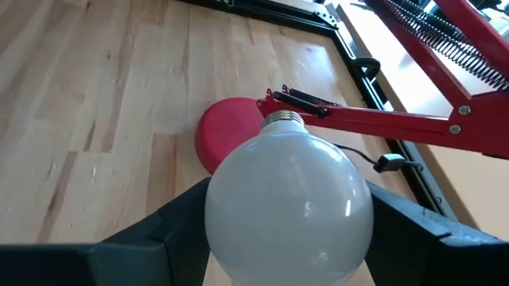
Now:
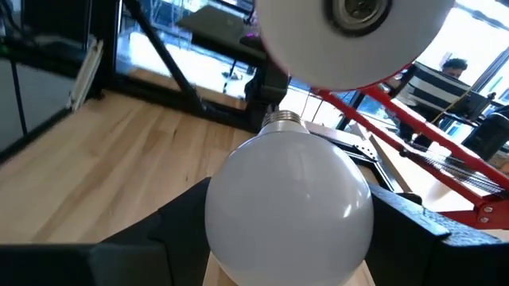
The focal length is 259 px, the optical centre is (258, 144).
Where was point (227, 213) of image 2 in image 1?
moved
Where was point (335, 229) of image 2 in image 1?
moved
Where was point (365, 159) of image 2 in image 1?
[326, 27]
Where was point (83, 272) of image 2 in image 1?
on the gripper
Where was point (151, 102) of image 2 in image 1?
out of view
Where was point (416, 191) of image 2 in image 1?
[377, 59]
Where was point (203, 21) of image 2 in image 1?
out of view
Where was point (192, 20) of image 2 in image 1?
out of view
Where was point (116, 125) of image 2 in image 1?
out of view
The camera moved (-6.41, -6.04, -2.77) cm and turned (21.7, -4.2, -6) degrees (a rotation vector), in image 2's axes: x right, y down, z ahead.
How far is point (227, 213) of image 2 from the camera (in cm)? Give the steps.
Match in image 1: it moved, so can't triangulate
Depth by eye ≈ 7.4 cm
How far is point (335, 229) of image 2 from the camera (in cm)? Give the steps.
Match in image 1: it moved, so can't triangulate
Depth by eye ≈ 7.0 cm
